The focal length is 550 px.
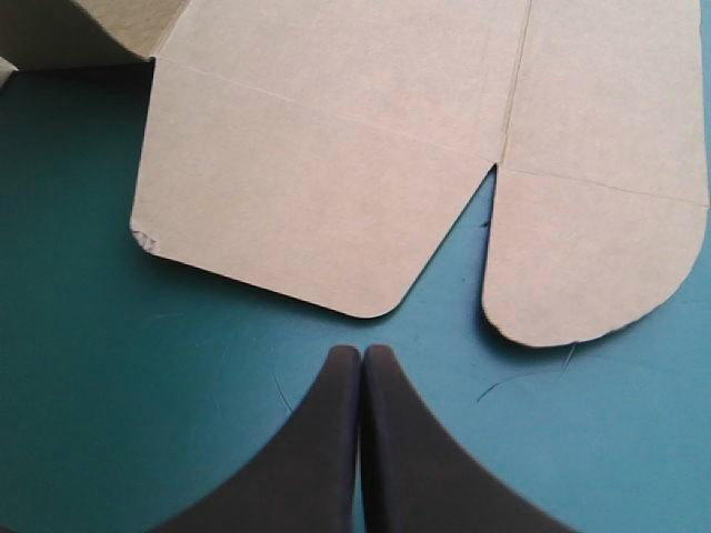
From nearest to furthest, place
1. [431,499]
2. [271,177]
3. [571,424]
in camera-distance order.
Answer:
[431,499]
[571,424]
[271,177]

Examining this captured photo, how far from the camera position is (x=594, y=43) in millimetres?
313

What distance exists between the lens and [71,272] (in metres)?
0.254

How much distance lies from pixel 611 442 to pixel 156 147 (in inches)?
9.51

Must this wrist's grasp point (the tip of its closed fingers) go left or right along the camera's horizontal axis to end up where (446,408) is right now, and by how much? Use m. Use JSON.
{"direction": "right", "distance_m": 0.036}

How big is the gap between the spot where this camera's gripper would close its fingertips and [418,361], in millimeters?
115

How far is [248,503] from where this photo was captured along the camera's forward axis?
64 mm

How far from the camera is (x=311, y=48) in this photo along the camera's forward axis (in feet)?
1.007

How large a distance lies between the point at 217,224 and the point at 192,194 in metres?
0.020

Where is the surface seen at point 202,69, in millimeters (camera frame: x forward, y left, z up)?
(295, 81, 92)

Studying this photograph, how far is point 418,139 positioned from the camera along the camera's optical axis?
0.283 metres

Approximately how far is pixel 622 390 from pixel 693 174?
0.118 meters

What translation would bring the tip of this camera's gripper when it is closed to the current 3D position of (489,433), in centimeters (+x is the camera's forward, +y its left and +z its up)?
(9.7, -5.2, -4.4)

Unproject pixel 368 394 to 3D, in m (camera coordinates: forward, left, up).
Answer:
(0.096, -0.002, -0.027)

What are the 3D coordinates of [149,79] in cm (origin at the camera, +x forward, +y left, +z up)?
(31.0, 11.5, 9.1)

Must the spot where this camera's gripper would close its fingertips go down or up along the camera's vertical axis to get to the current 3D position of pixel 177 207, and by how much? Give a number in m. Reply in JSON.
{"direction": "up", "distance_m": 0.048}

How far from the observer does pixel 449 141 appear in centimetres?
28.3

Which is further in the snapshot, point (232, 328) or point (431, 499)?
point (232, 328)

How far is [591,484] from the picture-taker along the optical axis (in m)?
0.210

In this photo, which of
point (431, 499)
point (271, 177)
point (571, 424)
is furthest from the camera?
point (271, 177)

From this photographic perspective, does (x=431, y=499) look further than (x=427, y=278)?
No

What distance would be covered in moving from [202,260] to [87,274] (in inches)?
2.13

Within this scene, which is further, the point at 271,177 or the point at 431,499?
the point at 271,177

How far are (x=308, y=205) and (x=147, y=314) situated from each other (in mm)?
88

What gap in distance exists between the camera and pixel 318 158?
0.914ft

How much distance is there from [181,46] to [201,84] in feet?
0.093

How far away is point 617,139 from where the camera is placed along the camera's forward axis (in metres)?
0.283
